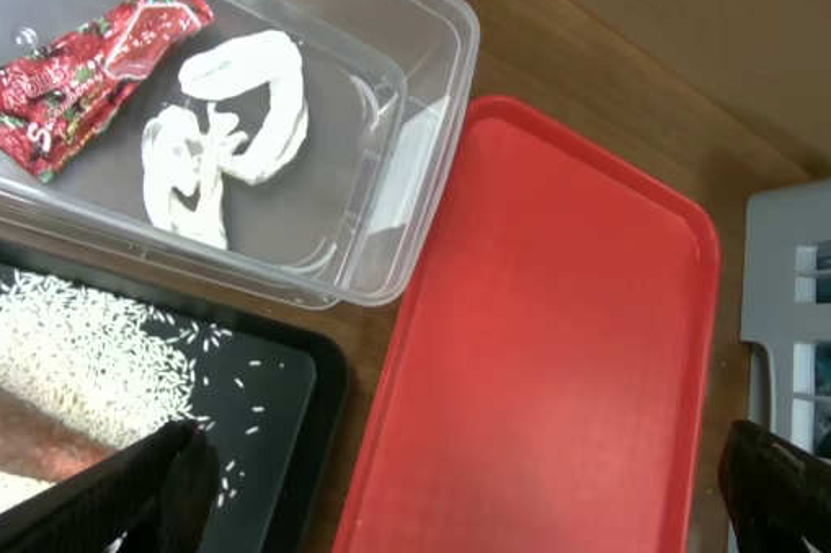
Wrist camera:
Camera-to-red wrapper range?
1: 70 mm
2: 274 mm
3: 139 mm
2
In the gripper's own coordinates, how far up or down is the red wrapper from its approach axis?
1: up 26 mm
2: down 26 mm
1
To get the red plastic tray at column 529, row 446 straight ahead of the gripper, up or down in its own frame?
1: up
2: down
2
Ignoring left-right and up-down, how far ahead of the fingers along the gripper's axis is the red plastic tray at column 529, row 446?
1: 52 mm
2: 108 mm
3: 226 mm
3
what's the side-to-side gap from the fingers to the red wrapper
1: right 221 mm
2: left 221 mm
2
